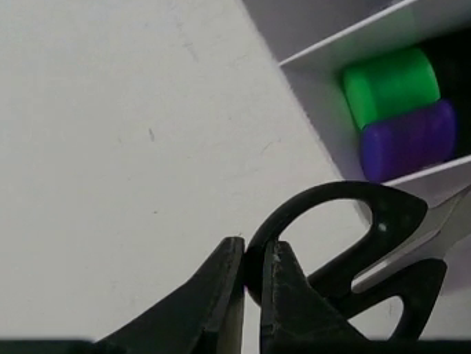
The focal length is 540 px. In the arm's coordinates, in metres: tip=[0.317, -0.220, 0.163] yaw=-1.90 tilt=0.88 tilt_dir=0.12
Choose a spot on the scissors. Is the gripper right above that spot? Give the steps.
Scissors: at (398, 262)
Where the gripper would land: (404, 193)
Gap right in the picture ≈ 0.027 m
Gap up in the picture ≈ -0.010 m
Picture right, in the arm's axes = (cos(yaw), sin(yaw)) = (cos(-1.90), sin(-1.90)) = (-0.323, -0.946)
Picture up, in the arm's axes = (-sin(yaw), cos(yaw)) = (0.946, -0.323)
Move = gap right × picture right + gap up × picture up = 0.027 × (-0.323, -0.946) + (-0.010) × (0.946, -0.323) = (-0.018, -0.022) m
Goal = tip + move = (0.317, -0.220) + (-0.018, -0.022) = (0.299, -0.242) m
Length of the move = √((-0.018)² + (-0.022)²) = 0.028 m
Lined up (within 0.02 m)? 0.028 ≥ 0.02, so no
